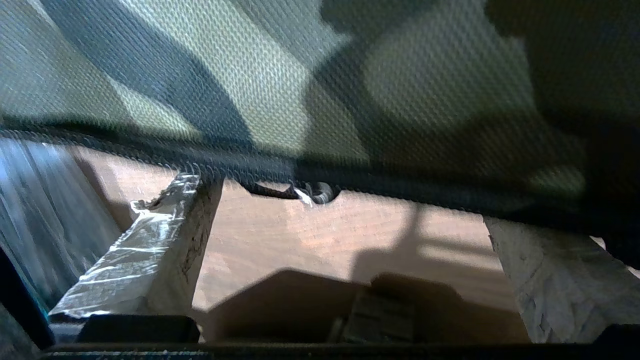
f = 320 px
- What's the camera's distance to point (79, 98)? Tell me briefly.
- 8.0 centimeters or so.
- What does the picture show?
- A camouflage-patterned fabric item with a dark edge hangs close to the camera, above a light brown surface and between two gripper fingers wrapped in silvery material.
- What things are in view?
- Camouflage fabric, two wrapped gripper fingers, a light brown surface, clear plastic-like material, a small dark looped item
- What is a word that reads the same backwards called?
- A palindrome
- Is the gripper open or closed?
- Open
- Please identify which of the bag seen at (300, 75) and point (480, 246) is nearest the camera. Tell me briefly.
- The bag seen at (300, 75) is in front.
